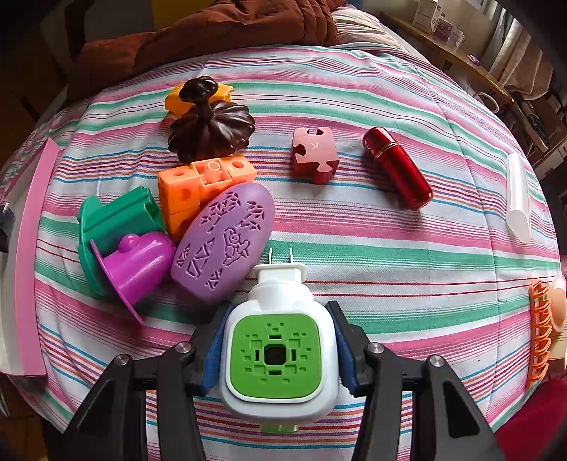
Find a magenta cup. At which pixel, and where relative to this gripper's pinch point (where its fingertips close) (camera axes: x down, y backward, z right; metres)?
(138, 262), offset (-0.029, 0.035, -0.072)

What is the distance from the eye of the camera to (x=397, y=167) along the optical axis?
5.13 inches

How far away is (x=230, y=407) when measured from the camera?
0.219 ft

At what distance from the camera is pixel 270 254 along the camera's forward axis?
0.127 metres

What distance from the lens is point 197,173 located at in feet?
0.350

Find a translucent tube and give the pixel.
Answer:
(517, 199)

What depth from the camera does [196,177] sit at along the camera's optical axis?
0.105 meters

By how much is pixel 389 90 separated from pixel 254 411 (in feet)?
1.018

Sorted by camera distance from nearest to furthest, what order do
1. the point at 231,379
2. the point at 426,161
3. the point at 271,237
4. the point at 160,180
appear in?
the point at 231,379 → the point at 160,180 → the point at 271,237 → the point at 426,161

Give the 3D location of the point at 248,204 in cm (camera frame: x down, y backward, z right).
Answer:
(-2.2, -11.0, -1.6)

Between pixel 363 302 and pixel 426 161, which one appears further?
pixel 426 161

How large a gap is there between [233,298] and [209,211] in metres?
0.049

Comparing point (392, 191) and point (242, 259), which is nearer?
point (242, 259)

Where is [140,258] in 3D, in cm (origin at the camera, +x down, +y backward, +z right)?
(0.6, -9.5, -7.1)

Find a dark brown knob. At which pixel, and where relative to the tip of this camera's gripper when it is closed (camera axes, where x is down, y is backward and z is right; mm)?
(209, 128), offset (-112, 12, -45)

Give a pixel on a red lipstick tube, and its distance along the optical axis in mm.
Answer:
(399,167), 129 mm

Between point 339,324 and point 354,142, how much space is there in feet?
0.464

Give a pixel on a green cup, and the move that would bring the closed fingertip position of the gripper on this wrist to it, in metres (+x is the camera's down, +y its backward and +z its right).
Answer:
(113, 220), offset (-0.052, 0.031, -0.096)

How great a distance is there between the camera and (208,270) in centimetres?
10.0

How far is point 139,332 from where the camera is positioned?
0.356 feet

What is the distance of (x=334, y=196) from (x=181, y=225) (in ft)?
0.323

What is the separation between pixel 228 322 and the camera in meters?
0.088

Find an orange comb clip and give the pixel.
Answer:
(539, 333)
